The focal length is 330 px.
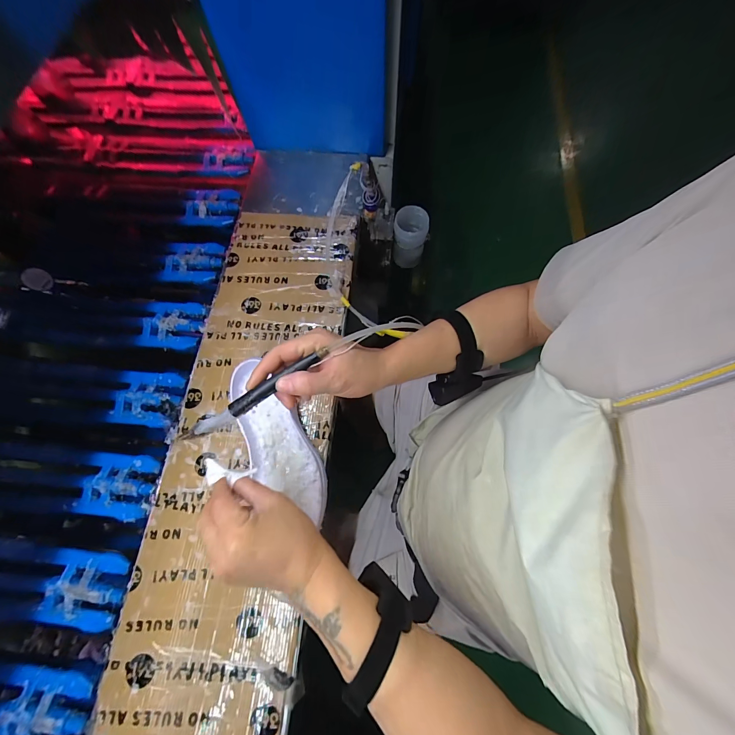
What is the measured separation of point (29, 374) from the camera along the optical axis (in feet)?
1.999

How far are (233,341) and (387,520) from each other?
15.80 inches

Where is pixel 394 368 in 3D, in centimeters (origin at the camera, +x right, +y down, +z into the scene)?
(3.0, 0.1, 35.9)

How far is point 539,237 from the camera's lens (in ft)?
5.188

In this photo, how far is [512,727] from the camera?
262 millimetres

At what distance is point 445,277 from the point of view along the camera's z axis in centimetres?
142.6

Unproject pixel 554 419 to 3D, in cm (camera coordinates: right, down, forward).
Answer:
(13.4, 3.7, 23.8)

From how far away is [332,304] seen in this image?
1.911 ft

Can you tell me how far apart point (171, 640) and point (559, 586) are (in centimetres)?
47.6

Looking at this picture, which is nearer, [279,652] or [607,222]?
[279,652]

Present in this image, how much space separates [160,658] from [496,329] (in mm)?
583

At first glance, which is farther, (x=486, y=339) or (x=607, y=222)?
(x=607, y=222)

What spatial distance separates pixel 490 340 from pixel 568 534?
0.799 feet

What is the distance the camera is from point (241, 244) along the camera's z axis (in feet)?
2.099

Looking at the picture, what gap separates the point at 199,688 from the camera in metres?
0.404

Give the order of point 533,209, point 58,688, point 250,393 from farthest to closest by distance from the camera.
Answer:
point 533,209, point 58,688, point 250,393

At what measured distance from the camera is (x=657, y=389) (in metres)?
0.184

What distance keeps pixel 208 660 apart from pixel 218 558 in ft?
0.806

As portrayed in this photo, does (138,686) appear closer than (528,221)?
Yes

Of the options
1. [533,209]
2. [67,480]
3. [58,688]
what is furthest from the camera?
[533,209]

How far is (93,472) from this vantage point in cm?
54.0

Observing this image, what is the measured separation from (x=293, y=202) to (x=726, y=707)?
2.566 feet

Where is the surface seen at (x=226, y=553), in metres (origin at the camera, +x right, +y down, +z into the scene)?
(-0.120, 0.160, 0.285)
